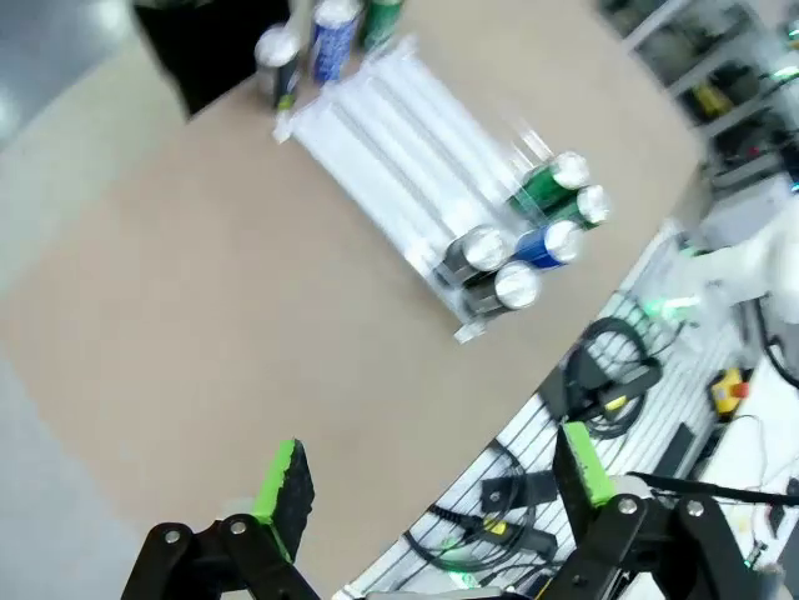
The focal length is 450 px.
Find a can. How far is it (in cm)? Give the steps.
Pixel: (551, 246)
Edges: (543, 227), (556, 267)
Size in the image = √((556 − 543)² + (267 − 227)²) = 42 px
True size ≈ 4.6 cm
Depth = focal length × true size / size in the image = 450 × 4.6 / 42 = 49.3 cm
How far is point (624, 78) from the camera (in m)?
0.738
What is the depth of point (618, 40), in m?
0.752
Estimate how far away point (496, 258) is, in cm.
47.8
